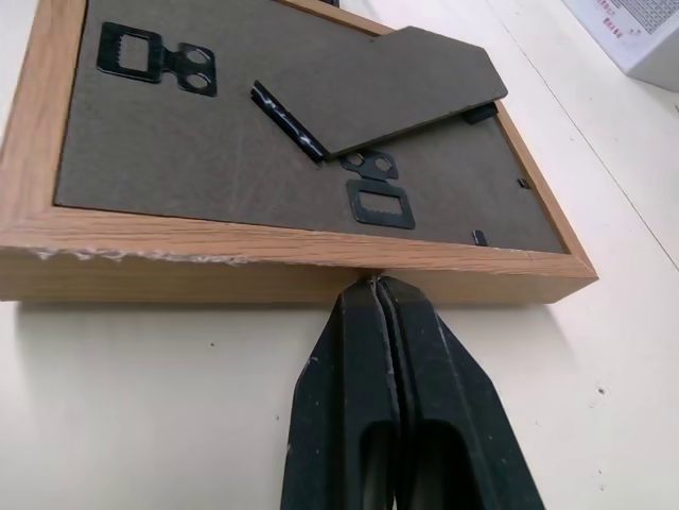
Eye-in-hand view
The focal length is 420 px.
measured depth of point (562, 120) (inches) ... 11
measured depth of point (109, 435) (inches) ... 3
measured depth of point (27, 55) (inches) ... 3
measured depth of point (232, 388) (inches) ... 4
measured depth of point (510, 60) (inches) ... 12
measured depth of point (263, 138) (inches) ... 4
